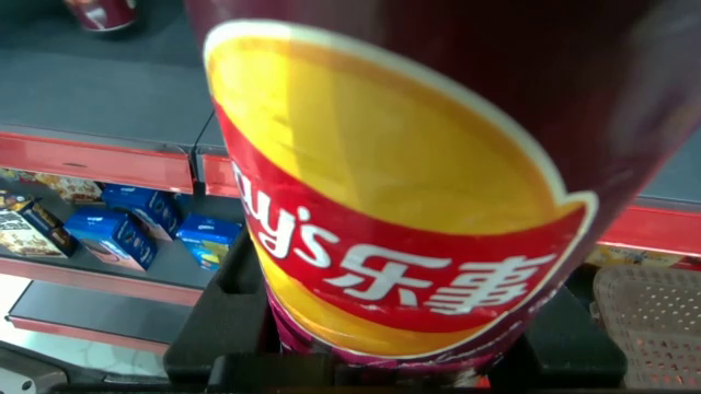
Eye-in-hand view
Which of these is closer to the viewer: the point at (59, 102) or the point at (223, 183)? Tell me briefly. The point at (223, 183), by the look of it.
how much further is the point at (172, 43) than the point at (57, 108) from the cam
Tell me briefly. About 65 millimetres further away.
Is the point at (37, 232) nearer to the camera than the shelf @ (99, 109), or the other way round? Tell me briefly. It looks like the shelf @ (99, 109) is nearer.
